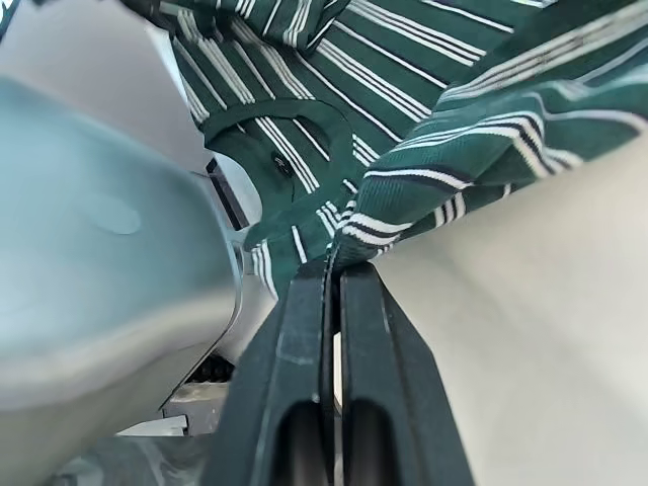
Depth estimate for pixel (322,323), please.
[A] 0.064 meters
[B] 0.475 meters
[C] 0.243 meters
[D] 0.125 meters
A
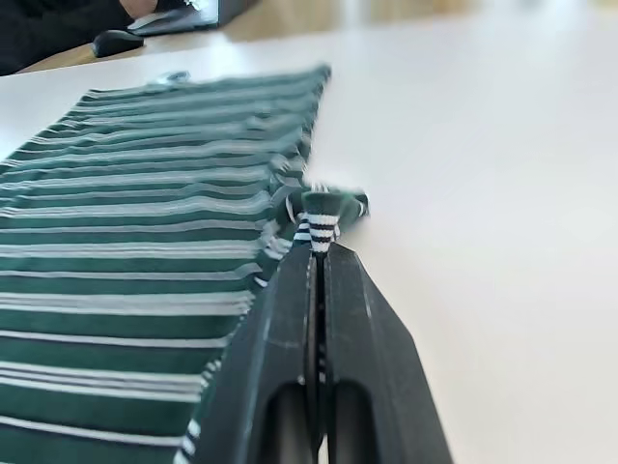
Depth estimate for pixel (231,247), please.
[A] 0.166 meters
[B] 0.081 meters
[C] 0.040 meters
A
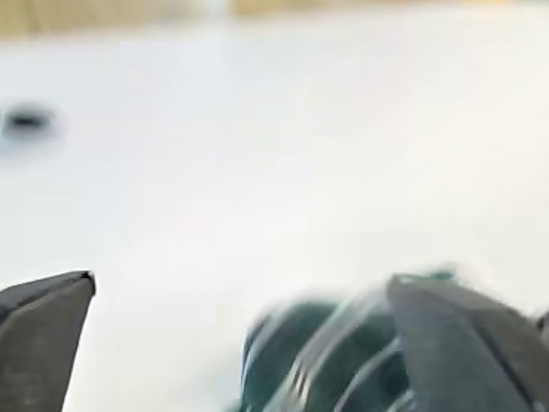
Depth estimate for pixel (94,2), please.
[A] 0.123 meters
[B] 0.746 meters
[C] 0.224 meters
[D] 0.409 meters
D
